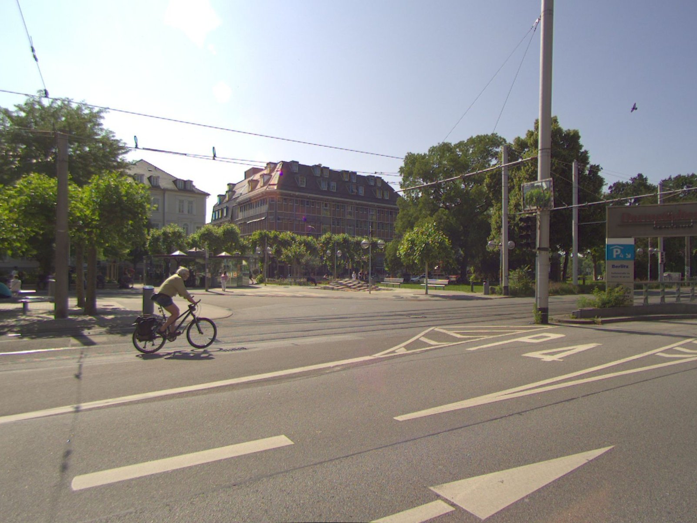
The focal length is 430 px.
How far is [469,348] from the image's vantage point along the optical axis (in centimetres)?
876

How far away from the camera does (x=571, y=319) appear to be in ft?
47.8

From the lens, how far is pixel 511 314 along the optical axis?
54.2 ft

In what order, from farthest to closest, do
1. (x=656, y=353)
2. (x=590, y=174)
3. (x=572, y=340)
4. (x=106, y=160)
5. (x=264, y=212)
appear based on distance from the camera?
(x=264, y=212), (x=590, y=174), (x=106, y=160), (x=572, y=340), (x=656, y=353)

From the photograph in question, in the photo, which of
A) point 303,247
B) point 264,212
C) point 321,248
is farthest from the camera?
point 264,212

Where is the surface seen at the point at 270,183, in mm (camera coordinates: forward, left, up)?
(78733, 14420, 13826)

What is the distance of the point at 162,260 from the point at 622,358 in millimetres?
39373

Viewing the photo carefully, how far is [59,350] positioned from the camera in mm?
9302

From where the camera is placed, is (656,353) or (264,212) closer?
(656,353)

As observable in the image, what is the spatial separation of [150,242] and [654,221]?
44779mm

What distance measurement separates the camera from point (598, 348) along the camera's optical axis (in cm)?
894

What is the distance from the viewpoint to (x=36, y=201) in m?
13.7

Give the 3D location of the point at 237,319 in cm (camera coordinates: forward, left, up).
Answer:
(1467, 386, -193)

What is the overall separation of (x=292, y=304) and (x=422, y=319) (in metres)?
7.50

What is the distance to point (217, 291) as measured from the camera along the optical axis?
3222cm

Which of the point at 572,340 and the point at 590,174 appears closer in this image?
the point at 572,340

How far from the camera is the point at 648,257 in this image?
53422 millimetres

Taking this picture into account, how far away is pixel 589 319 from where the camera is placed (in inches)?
580

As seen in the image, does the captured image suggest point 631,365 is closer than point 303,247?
Yes

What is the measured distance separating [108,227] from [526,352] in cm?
1348

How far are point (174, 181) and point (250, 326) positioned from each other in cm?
6334

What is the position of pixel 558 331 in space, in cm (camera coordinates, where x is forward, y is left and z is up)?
(1165, -558, -177)

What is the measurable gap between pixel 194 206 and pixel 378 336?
66.5m
